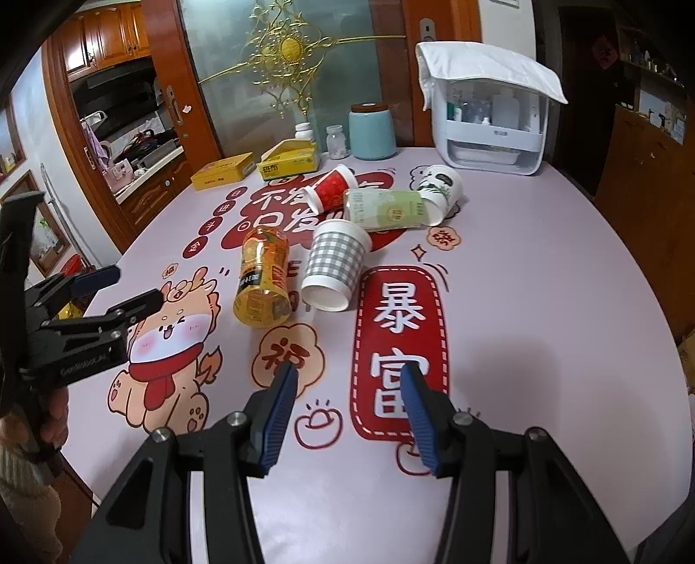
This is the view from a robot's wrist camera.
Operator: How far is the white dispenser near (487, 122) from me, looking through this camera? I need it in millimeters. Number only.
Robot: 397
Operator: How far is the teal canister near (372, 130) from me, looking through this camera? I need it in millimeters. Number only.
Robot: 512
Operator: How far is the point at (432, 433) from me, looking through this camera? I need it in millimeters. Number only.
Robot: 76
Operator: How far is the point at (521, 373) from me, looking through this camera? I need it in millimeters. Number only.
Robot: 218
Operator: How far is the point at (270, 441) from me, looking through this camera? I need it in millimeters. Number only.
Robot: 77
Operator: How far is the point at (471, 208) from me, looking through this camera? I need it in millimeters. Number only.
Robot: 401
